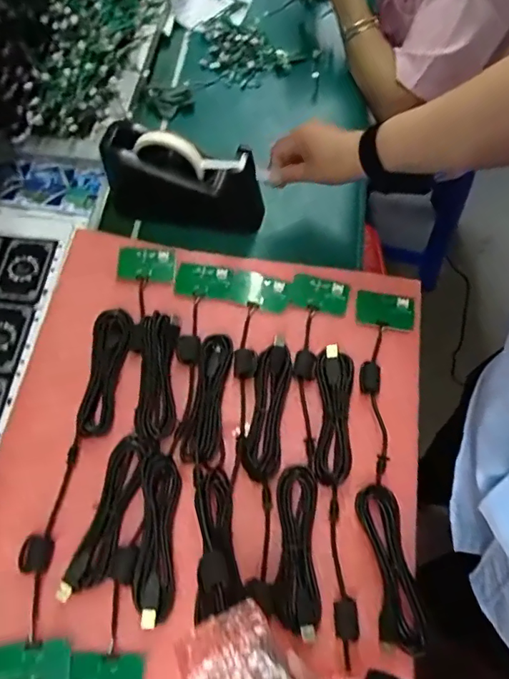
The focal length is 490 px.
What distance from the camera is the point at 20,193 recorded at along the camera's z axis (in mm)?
652

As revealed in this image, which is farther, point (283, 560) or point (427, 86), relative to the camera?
point (427, 86)

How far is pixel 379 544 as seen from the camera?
1.542 ft

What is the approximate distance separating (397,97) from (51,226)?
55.3 centimetres

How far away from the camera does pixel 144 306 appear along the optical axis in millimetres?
588

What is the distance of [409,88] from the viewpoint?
28.34 inches

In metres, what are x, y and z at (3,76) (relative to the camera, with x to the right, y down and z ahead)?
(-0.306, -0.320, 0.593)

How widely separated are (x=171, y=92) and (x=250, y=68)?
5.34 inches

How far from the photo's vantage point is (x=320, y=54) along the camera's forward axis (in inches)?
31.02

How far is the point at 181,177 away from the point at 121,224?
0.139 metres

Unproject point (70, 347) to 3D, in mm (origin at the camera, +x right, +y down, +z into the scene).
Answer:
(-207, 8, 548)

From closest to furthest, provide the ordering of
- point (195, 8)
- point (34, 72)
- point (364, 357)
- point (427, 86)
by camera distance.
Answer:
point (364, 357) < point (34, 72) < point (427, 86) < point (195, 8)

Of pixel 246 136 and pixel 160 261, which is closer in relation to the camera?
pixel 160 261

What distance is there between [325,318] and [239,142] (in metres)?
0.374

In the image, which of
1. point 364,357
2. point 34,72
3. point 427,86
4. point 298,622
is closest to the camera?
point 298,622

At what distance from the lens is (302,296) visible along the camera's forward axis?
586 millimetres

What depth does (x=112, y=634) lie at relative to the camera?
44.8cm

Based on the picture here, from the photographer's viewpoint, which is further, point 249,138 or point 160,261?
point 249,138

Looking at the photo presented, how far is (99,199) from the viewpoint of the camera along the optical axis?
65.5 centimetres

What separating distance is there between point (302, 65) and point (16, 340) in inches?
23.74

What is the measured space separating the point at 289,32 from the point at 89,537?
2.732 feet

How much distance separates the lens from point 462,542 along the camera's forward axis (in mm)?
470

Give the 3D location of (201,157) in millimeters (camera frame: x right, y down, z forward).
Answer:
(-64, -218, 583)
